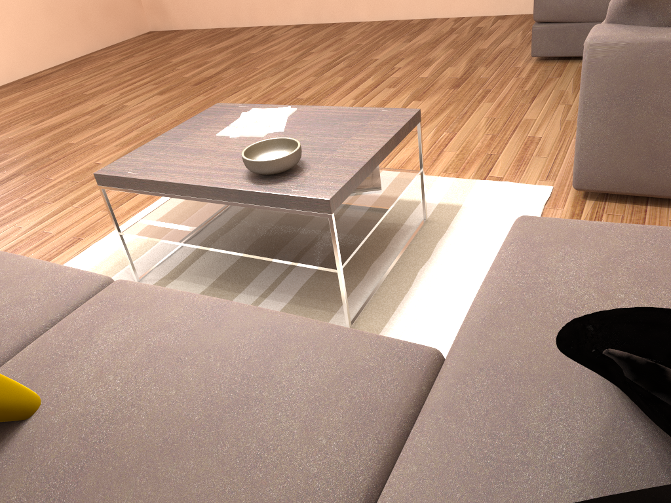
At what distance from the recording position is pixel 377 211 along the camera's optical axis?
7.82 ft

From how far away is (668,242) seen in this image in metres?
1.42

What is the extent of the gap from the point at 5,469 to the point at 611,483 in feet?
3.50

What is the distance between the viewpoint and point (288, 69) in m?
5.63

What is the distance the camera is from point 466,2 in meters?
6.45

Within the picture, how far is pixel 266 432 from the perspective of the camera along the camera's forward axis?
1.08 m

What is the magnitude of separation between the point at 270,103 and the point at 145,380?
3.86 metres

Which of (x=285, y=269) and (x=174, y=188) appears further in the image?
(x=285, y=269)

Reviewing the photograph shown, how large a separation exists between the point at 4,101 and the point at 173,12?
121 inches

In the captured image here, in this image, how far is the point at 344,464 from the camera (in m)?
1.02

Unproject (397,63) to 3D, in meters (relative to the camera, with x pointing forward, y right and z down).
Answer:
(5.27, 0.56, -1.70)

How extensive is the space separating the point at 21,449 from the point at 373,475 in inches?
27.1

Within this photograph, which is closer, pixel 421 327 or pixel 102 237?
pixel 421 327

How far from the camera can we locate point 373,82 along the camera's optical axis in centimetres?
487

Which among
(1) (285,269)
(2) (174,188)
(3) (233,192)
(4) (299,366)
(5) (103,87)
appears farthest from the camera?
(5) (103,87)

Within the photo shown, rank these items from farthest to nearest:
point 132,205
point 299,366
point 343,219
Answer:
point 132,205 → point 343,219 → point 299,366

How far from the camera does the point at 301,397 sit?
3.77ft

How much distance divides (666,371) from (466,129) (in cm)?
286

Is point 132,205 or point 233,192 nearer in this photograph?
point 233,192

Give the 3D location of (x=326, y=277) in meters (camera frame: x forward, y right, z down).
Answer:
(2.50, -0.04, 0.11)

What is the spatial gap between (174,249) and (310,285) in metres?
0.81

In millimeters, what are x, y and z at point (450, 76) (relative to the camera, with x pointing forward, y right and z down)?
(4725, 935, -1425)

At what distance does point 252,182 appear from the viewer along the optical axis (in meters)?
2.09
